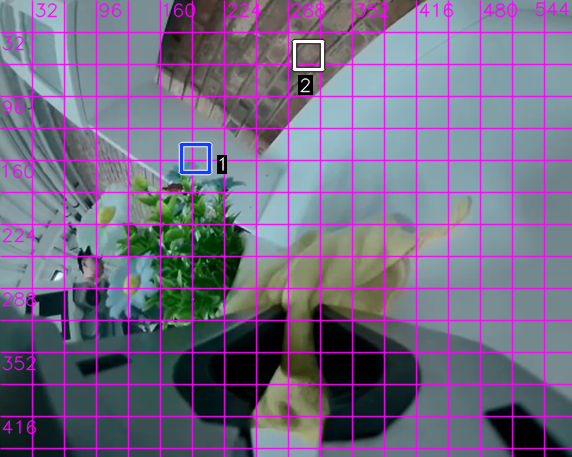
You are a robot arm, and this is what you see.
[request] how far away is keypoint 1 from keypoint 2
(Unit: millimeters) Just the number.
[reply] 376
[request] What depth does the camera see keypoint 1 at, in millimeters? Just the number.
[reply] 411
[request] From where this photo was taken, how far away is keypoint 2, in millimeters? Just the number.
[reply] 315
